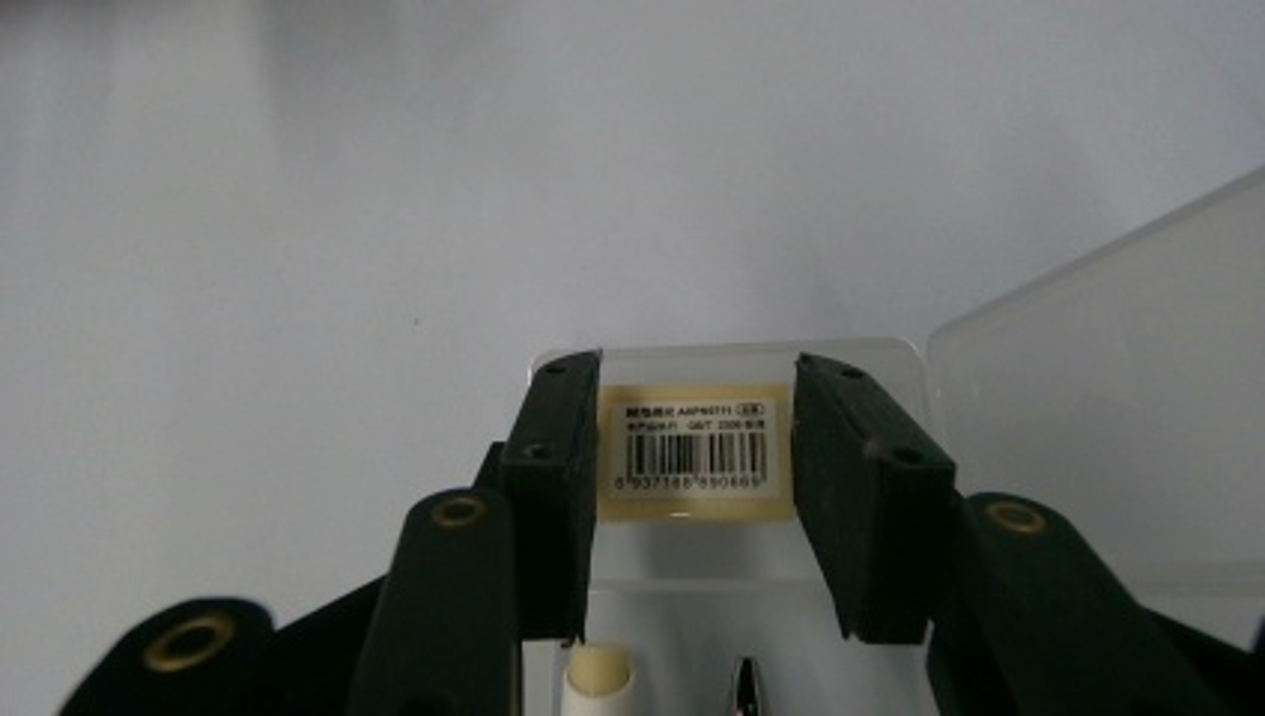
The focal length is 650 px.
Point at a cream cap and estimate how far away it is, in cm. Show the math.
Location: (598, 678)
Endpoints: (562, 680), (633, 680)
Size in the image = 633 - 562 = 71 px
Real size ≈ 1.3 cm
Distance from the camera = focal length · real size / size in the image = 650 · 1.3 / 71 = 11.9 cm
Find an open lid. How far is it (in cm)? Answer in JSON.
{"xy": [1102, 404], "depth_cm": 12.9}
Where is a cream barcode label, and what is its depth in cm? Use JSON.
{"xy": [696, 454], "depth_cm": 9.1}
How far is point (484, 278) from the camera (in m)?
0.16
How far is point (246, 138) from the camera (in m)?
0.18
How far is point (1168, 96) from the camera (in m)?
0.15
